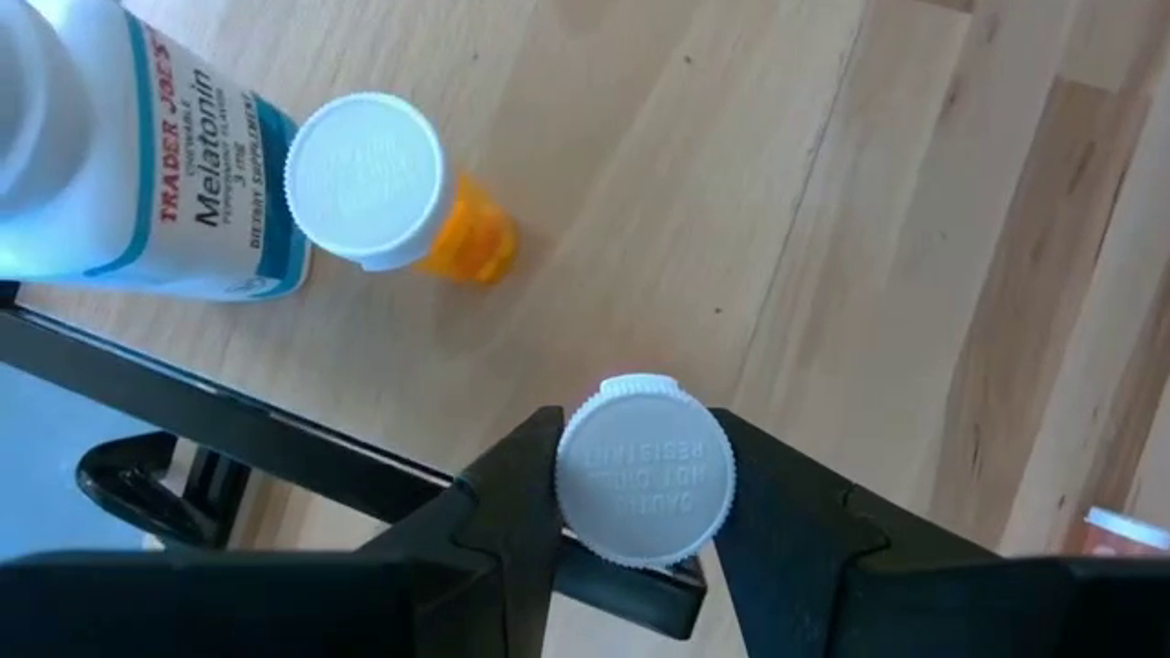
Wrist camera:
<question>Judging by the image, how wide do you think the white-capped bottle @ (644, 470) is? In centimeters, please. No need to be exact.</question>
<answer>3</answer>
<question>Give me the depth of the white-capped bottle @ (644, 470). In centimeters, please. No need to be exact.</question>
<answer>9</answer>
